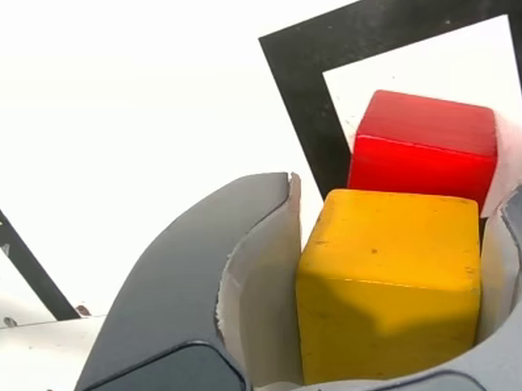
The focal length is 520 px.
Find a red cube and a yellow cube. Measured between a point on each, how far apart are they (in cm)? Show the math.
Red cube: at (417, 144), depth ≈ 14.3 cm
Yellow cube: at (388, 273), depth ≈ 10.7 cm
Difference across the image ≈ 3.6 cm
Depth difference = 14.3 − 10.7 = 3.6 cm
Total distance = √(difference across the image² + depth difference²) = √(3.6² + 3.6²) = 5.1 cm
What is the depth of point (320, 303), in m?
0.111
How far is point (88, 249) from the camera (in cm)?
26.3
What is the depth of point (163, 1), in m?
0.181
